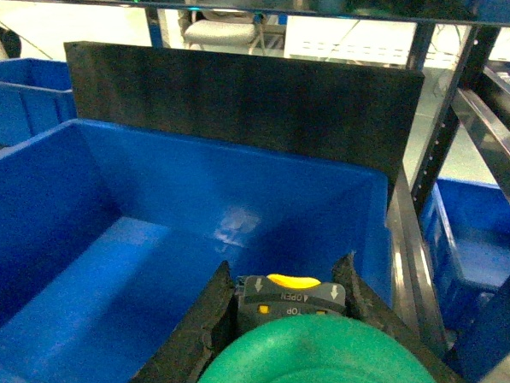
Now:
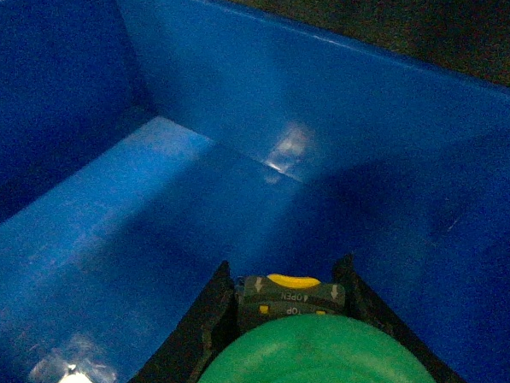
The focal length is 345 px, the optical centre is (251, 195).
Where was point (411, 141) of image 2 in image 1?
[304, 203]
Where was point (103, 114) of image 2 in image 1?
[78, 223]
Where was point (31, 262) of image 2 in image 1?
[38, 345]
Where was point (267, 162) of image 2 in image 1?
[214, 236]
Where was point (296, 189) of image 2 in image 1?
[240, 252]
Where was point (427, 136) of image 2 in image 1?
[312, 198]
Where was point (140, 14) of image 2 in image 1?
[104, 147]
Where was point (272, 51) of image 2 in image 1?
[203, 160]
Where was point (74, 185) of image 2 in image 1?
[64, 281]
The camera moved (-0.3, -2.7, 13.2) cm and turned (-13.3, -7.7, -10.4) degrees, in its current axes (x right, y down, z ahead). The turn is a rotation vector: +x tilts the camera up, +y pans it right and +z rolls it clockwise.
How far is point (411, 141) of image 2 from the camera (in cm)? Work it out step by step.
In image 1: (304, 203)
Lens distortion: small
Without the rotation = (304, 203) rotated by (13.3, 7.7, 10.4) degrees = (359, 136)
Parallax in x = 359 - 411 = -52 px
Pixels from centre = 359 - 251 = 108 px
Depth = (focal length * move right - pixels from centre * move ahead) / parallax = (345 * (-0.3) - 108 * 13.2) / (-52) = (-103.5 - 1425.6) / (-52) = -1529.1 / (-52) = 29.4 cm
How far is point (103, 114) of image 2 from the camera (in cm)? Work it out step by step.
In image 1: (78, 223)
Lens distortion: small
Without the rotation = (78, 223) rotated by (13.3, 7.7, 10.4) degrees = (135, 117)
Parallax in x = 135 - 103 = 32 px
Pixels from centre = 135 - 251 = -116 px
Depth = (focal length * move right - pixels from centre * move ahead) / parallax = (345 * (-0.3) - (-116) * 13.2) / 32 = (-103.5 - (-1531.2)) / 32 = 1427.7 / 32 = 44.6 cm
